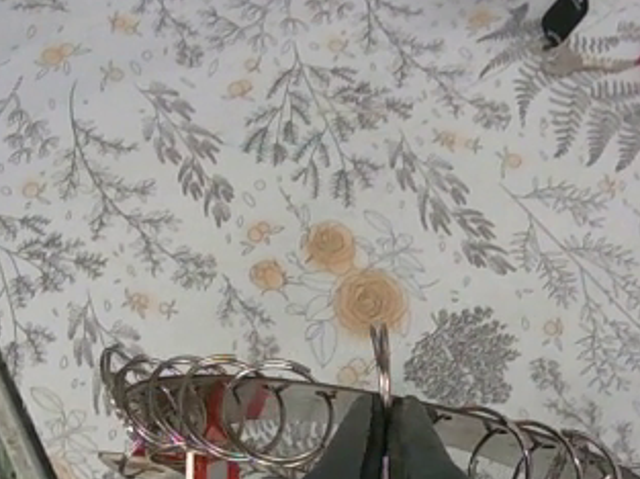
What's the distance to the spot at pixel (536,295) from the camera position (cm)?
Maybe 43.6 centimetres.

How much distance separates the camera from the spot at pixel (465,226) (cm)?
45.7 centimetres or so.

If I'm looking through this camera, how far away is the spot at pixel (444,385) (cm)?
Roughly 41.3 centimetres.

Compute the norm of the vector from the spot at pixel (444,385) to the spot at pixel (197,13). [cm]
It comes to 28.6 centimetres.

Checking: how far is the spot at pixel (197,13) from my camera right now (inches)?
The depth is 20.8 inches.

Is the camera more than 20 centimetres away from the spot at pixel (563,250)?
Yes

